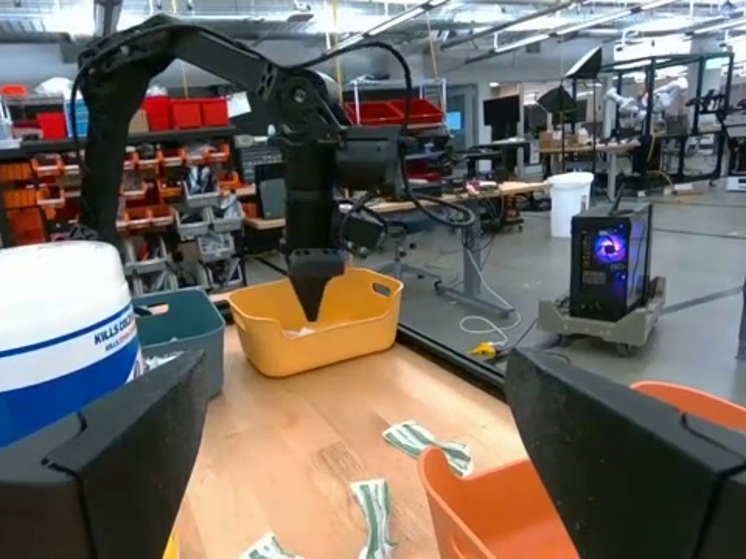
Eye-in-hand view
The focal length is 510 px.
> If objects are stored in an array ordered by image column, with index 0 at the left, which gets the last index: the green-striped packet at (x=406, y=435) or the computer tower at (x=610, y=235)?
the computer tower
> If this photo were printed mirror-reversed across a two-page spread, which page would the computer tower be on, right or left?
left
